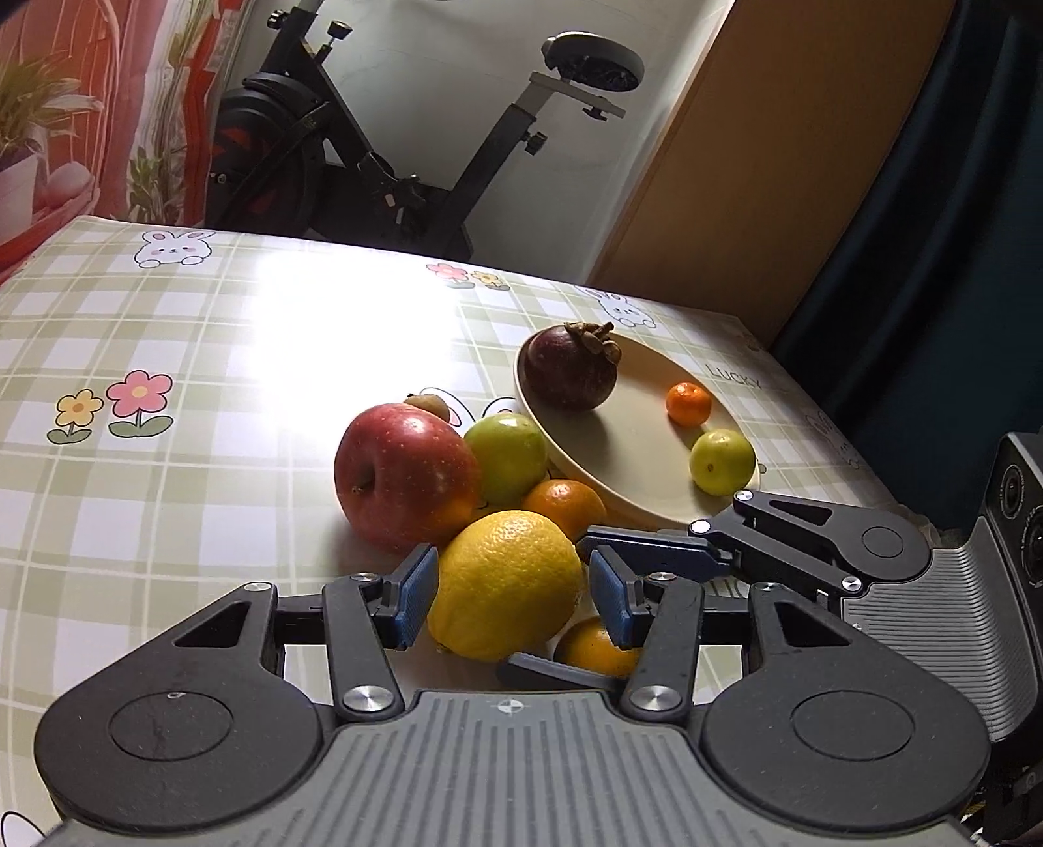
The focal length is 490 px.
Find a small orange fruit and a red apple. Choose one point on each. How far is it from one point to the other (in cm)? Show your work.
Small orange fruit: pixel (690, 404), depth ≈ 35.9 cm
Red apple: pixel (407, 477), depth ≈ 17.9 cm
Gap in the image plane ≈ 18.0 cm
Depth gap = 35.9 − 17.9 = 18.0 cm
Distance = √(gap in the image plane² + depth gap²) = √(18.0² + 18.0²) = 25.5 cm
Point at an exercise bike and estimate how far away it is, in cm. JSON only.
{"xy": [273, 180], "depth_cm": 93.0}
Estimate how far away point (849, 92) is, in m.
0.435
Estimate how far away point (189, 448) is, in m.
0.205
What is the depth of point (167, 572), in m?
0.160
